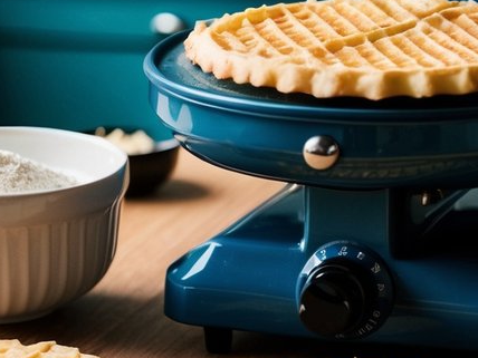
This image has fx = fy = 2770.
[request] Between the golden pizzelle cookie at (x=383, y=46) and the black dial at (x=343, y=291), how far is it? Answer in a sentence.
[reply] Going straight from the black dial at (x=343, y=291) to the golden pizzelle cookie at (x=383, y=46) covers 103 millimeters.
[request] Less than 800 millimeters from the camera: is that where the black dial at (x=343, y=291) is?
[reply] No
[request] What distance separates the golden pizzelle cookie at (x=383, y=46) from the camera? Answer in a sentence.
[reply] Relative to the camera, the golden pizzelle cookie at (x=383, y=46) sits at a depth of 1153 millimeters.
[request] Where along the depth axis is the point at (x=184, y=321), counting from the camera? Answer in a sentence.
[reply] In camera coordinates, the point at (x=184, y=321) has a depth of 1152 millimeters.
